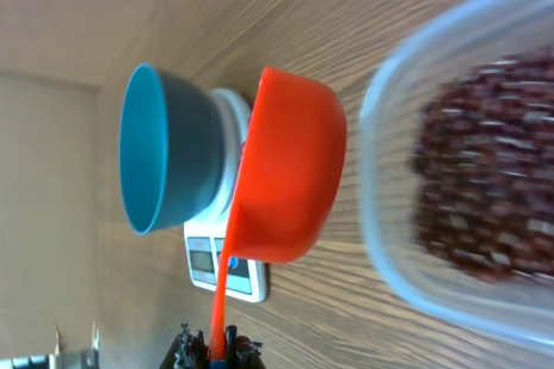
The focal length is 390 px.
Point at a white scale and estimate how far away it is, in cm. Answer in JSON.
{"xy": [205, 227], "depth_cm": 43.7}
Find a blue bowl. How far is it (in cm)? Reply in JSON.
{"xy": [171, 131], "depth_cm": 31.5}
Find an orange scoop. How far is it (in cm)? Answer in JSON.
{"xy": [293, 159], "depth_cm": 10.4}
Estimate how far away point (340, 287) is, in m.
0.289
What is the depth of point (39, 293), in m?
1.078
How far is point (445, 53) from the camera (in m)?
0.151
